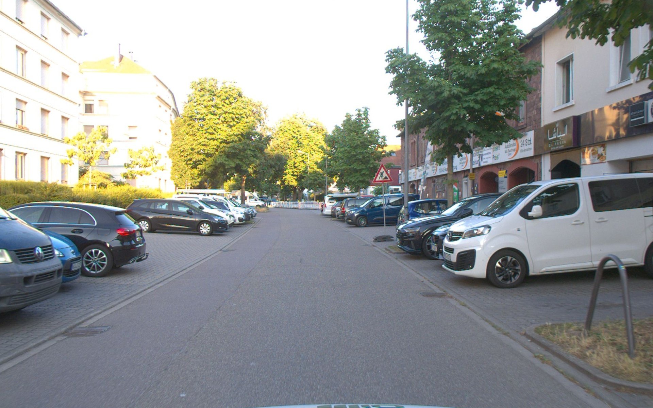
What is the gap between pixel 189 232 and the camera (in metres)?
25.2

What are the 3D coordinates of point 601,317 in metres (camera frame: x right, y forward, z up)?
(3.32, 6.75, -1.37)

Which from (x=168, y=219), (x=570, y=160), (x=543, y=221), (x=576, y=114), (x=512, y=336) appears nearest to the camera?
(x=512, y=336)

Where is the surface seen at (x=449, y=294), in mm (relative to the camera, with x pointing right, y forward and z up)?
(2031, 9490, -1547)

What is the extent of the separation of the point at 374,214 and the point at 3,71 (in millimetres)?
22487

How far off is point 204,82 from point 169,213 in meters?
15.7

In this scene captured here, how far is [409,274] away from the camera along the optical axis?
11927 millimetres

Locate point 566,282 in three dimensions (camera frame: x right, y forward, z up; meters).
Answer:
(4.24, 9.93, -1.41)

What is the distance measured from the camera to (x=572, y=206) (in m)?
10.1

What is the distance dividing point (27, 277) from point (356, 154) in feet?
119

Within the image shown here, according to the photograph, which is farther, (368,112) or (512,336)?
(368,112)

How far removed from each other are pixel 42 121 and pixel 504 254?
34.8m

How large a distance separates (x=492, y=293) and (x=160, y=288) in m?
5.99

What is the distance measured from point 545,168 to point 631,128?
6365 mm

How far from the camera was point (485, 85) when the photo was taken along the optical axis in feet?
54.9

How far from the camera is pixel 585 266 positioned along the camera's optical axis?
998cm

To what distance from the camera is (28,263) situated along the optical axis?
6.71m

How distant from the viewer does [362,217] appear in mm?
32501

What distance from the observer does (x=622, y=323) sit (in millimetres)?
6317

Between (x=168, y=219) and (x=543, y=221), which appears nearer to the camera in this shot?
(x=543, y=221)

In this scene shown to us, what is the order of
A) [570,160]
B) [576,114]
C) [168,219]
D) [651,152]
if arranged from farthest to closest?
[168,219]
[570,160]
[576,114]
[651,152]

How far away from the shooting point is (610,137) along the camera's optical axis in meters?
16.8

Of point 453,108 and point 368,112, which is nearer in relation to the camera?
point 453,108
